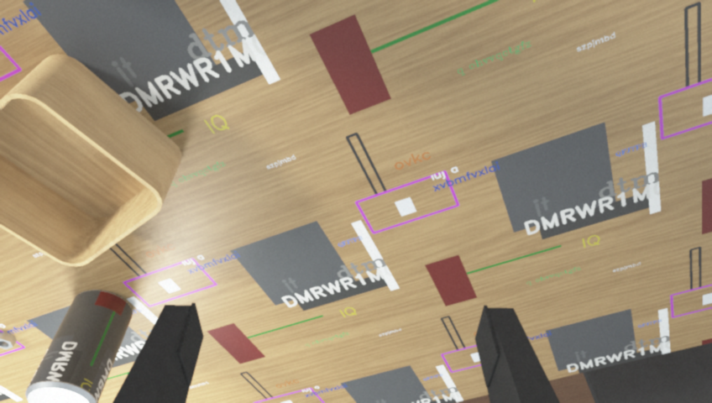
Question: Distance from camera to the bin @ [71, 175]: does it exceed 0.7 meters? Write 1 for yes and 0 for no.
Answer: 0

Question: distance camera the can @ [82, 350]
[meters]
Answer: Around 0.52 meters.

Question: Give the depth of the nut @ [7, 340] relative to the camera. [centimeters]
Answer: Around 62 centimeters.

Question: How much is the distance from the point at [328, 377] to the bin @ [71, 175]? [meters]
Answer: Around 0.42 meters.

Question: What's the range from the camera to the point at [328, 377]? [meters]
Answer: Around 0.70 meters.

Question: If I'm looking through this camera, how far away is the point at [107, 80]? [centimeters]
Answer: Around 42 centimeters.

